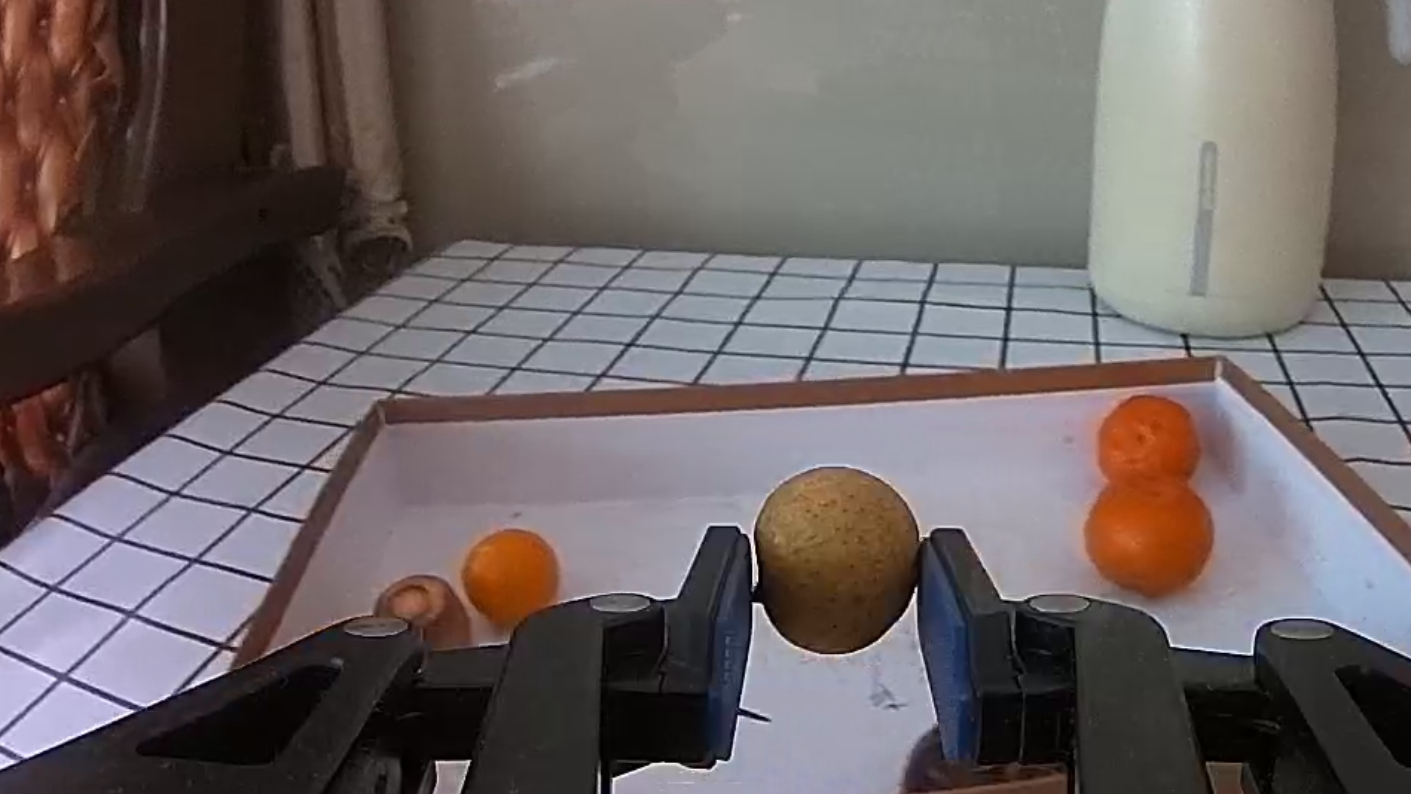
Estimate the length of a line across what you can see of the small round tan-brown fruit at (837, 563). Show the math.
Actual span: about 2.5 cm
Endpoints: (837, 467), (837, 653)
Span in the image = 653 - 467 = 186 px
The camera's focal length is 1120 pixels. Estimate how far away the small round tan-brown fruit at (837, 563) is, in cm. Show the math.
Distance = focal length * actual span / span in the image = 1120 * 2.5 / 186 = 15.1 cm
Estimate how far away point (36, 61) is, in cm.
56.7
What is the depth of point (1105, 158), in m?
0.573
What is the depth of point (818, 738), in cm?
28.9
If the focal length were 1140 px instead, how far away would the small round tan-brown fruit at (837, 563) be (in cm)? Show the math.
Distance = focal length * actual span / span in the image = 1140 * 2.5 / 186 = 15.3 cm
